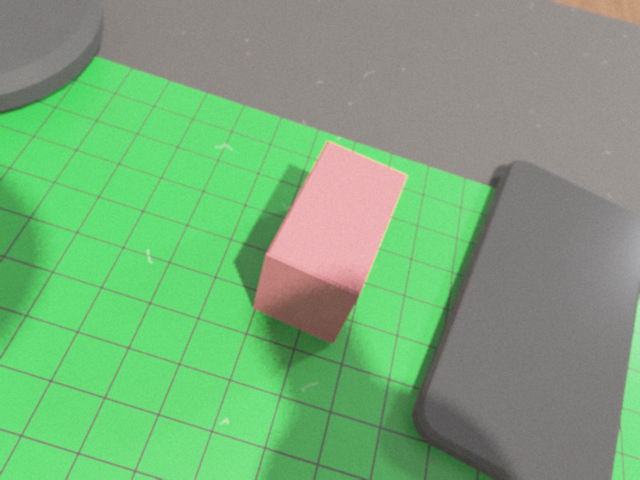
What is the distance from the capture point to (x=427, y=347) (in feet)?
0.707

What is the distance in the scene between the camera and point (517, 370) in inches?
8.20

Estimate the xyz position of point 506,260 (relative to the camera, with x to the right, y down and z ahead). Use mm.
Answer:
(75, 8, 234)

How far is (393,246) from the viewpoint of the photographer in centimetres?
23.7

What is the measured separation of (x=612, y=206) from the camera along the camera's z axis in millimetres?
263

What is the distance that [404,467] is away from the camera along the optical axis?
190mm

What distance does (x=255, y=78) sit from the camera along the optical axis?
0.277 m

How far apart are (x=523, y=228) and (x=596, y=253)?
3.3 centimetres

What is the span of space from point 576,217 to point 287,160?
0.128 m

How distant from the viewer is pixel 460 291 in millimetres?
224

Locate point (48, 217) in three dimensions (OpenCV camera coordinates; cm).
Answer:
(-9.9, -0.8, 21.3)

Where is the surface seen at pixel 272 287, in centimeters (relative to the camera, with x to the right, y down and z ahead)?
(-1.6, 1.6, 19.2)

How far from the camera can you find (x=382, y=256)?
0.766ft

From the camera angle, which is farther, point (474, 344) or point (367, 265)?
point (474, 344)

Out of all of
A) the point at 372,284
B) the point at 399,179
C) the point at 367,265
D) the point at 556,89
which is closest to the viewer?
the point at 367,265

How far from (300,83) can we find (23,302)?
0.157 m

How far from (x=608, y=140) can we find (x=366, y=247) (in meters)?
0.187

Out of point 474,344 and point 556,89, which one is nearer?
point 474,344

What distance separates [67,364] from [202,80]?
143mm

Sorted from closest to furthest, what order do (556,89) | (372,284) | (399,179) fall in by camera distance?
(399,179) → (372,284) → (556,89)

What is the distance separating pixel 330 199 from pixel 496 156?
0.400 ft

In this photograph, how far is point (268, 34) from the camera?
0.296 m

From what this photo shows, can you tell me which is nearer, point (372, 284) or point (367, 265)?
point (367, 265)
